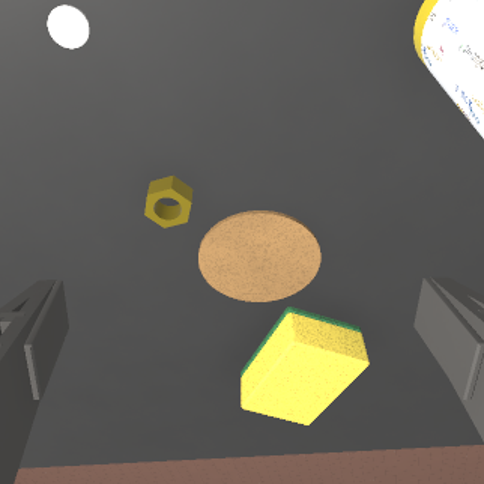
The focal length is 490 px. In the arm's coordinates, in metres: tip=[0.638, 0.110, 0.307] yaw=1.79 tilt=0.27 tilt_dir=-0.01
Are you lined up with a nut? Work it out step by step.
Nut: pixel (164, 211)
Spot straight below the gripper: (235, 16)
Error right in the picture: about -0.047 m
Error up in the picture: about -0.139 m
Picture right, in the arm's axes = (cos(yaw), sin(yaw)) = (cos(1.79), sin(1.79)) = (-0.217, 0.976)
Picture up, in the arm's axes = (-sin(yaw), cos(yaw)) = (-0.976, -0.217)
Move = error right * picture right + error up * picture up = -0.047 * (-0.217, 0.976) + (-0.139) * (-0.976, -0.217) = (0.146, -0.016) m
Goal = tip + move = (0.638, 0.110) + (0.146, -0.016) = (0.784, 0.094) m
Length of the move = sqrt(0.146^2 + (-0.016)^2) = 0.147 m
Lined up (within 0.02 m)? 0.147 >= 0.02, so no
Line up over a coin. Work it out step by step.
Coin: pixel (68, 26)
Spot straight below the gripper: (235, 16)
Error right in the picture: about -0.099 m
Error up in the picture: about -0.005 m
Picture right, in the arm's axes = (cos(yaw), sin(yaw)) = (cos(1.79), sin(1.79)) = (-0.217, 0.976)
Picture up, in the arm's axes = (-sin(yaw), cos(yaw)) = (-0.976, -0.217)
Move = error right * picture right + error up * picture up = -0.099 * (-0.217, 0.976) + (-0.005) * (-0.976, -0.217) = (0.026, -0.096) m
Goal = tip + move = (0.638, 0.110) + (0.026, -0.096) = (0.664, 0.014) m
Length of the move = sqrt(0.026^2 + (-0.096)^2) = 0.099 m
Lined up before the move (within 0.02 m)? 0.099 >= 0.02, so no
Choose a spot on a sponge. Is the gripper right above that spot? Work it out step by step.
Sponge: pixel (302, 366)
Spot straight below the gripper: (235, 16)
Error right in the picture: about 0.067 m
Error up in the picture: about -0.277 m
Picture right, in the arm's axes = (cos(yaw), sin(yaw)) = (cos(1.79), sin(1.79)) = (-0.217, 0.976)
Picture up, in the arm's axes = (-sin(yaw), cos(yaw)) = (-0.976, -0.217)
Move = error right * picture right + error up * picture up = 0.067 * (-0.217, 0.976) + (-0.277) * (-0.976, -0.217) = (0.256, 0.126) m
Goal = tip + move = (0.638, 0.110) + (0.256, 0.126) = (0.894, 0.236) m
Length of the move = sqrt(0.256^2 + 0.126^2) = 0.285 m
Lined up (within 0.02 m)? 0.285 >= 0.02, so no
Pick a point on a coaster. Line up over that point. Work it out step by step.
Coaster: pixel (259, 256)
Spot straight below the gripper: (235, 16)
Error right in the picture: about 0.026 m
Error up in the picture: about -0.185 m
Picture right, in the arm's axes = (cos(yaw), sin(yaw)) = (cos(1.79), sin(1.79)) = (-0.217, 0.976)
Picture up, in the arm's axes = (-sin(yaw), cos(yaw)) = (-0.976, -0.217)
Move = error right * picture right + error up * picture up = 0.026 * (-0.217, 0.976) + (-0.185) * (-0.976, -0.217) = (0.175, 0.066) m
Goal = tip + move = (0.638, 0.110) + (0.175, 0.066) = (0.813, 0.176) m
Length of the move = sqrt(0.175^2 + 0.066^2) = 0.187 m
Lined up before the move (within 0.02 m)? 0.187 >= 0.02, so no
